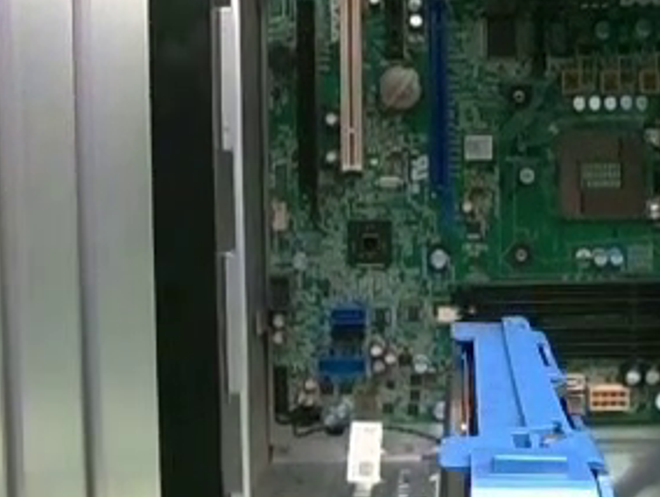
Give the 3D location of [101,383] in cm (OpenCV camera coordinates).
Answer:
(-11.2, 6.7, 48.3)

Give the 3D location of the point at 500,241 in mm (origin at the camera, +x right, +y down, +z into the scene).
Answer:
(81, -3, 430)

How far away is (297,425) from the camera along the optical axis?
450 millimetres

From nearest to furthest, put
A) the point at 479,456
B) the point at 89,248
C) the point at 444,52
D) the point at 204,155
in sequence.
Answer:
the point at 479,456 → the point at 204,155 → the point at 444,52 → the point at 89,248

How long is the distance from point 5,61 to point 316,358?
21.2 cm

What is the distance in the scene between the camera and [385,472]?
1.417ft

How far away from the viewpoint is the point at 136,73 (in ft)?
1.528

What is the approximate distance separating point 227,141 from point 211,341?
0.203ft

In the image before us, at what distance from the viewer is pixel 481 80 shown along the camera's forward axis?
425 millimetres

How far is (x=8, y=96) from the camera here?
0.475 meters

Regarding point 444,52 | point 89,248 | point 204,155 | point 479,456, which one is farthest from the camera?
point 89,248

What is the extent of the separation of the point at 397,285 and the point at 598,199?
103mm

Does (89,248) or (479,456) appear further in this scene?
(89,248)

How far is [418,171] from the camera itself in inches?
17.02

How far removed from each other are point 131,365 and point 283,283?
0.097 meters

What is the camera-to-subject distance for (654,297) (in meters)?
0.419

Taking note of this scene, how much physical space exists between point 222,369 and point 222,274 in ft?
0.096

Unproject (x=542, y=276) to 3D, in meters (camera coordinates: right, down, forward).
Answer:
(0.100, 0.013, 0.429)

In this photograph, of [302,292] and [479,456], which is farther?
[302,292]

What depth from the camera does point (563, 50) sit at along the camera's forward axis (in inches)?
16.48

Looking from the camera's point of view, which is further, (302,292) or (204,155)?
(302,292)

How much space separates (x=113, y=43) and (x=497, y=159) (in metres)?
0.198

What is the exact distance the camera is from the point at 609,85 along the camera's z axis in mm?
412
